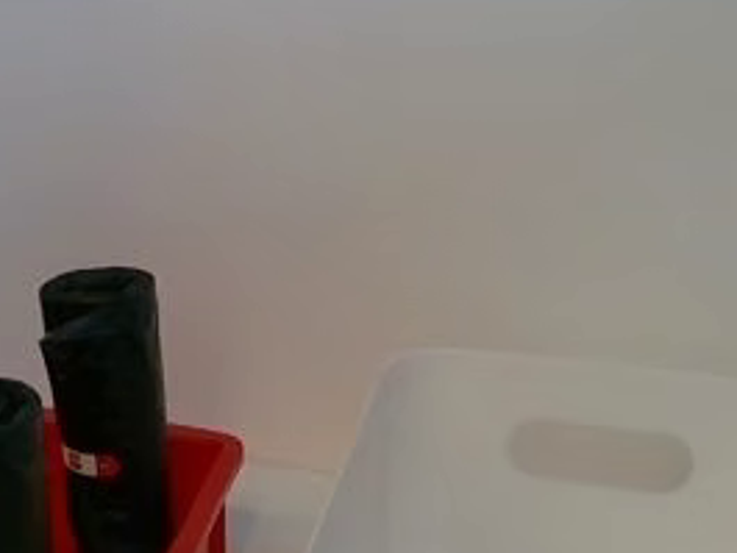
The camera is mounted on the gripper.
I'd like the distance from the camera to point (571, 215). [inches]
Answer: The distance between the lens and point (571, 215) is 21.1 in.
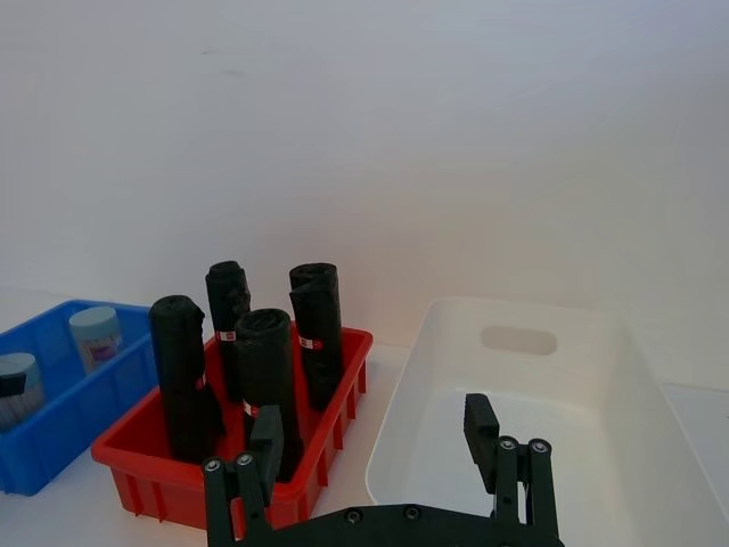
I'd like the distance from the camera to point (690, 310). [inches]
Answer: The distance between the lens and point (690, 310) is 19.1 in.
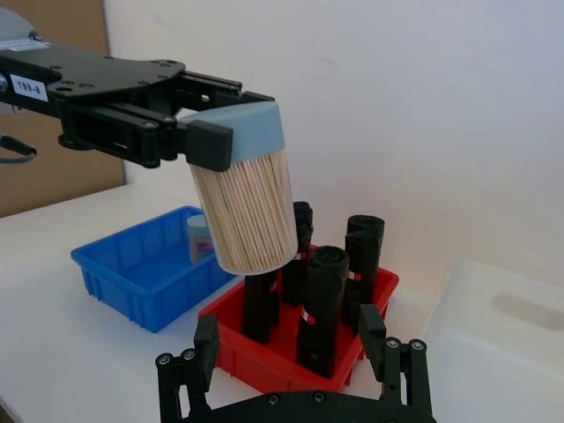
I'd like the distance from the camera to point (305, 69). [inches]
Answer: The distance between the lens and point (305, 69) is 22.7 in.
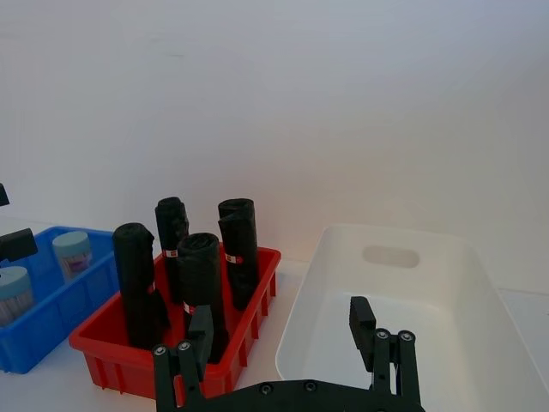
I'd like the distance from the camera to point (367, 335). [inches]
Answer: The distance between the lens and point (367, 335) is 5.6 in.
